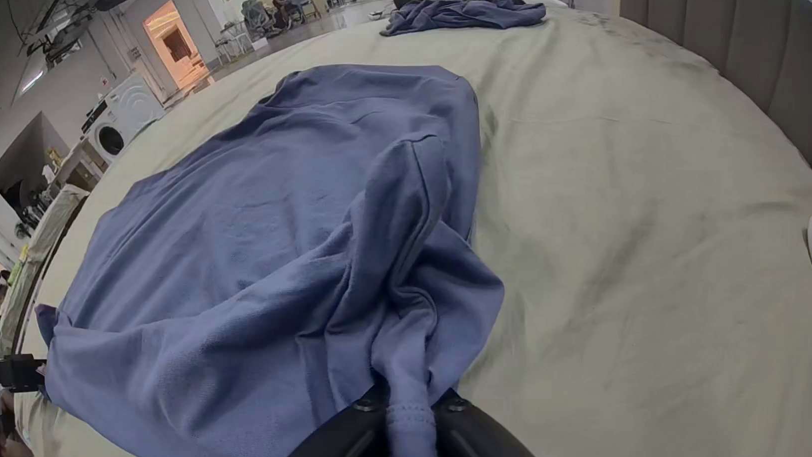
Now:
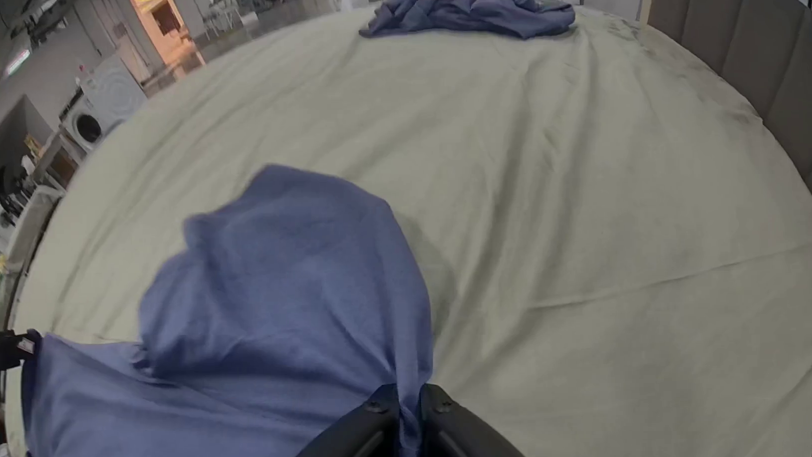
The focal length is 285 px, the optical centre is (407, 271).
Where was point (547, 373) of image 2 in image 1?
[518, 150]
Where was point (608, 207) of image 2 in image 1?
[553, 94]
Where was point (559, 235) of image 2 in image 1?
[518, 103]
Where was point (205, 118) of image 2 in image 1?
[258, 92]
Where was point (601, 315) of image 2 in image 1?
[551, 130]
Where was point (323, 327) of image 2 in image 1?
[376, 132]
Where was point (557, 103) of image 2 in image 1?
[521, 57]
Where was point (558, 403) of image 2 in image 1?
[530, 162]
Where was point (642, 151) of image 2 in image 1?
[583, 75]
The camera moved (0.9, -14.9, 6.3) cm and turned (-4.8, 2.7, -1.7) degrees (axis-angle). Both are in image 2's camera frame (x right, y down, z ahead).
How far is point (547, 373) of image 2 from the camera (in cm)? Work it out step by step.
In image 1: (518, 150)
Lens distortion: too large to triangulate
Depth: about 11.9 cm
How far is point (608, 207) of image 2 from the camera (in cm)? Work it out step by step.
In image 1: (553, 94)
Lens distortion: too large to triangulate
Depth: about 15.4 cm
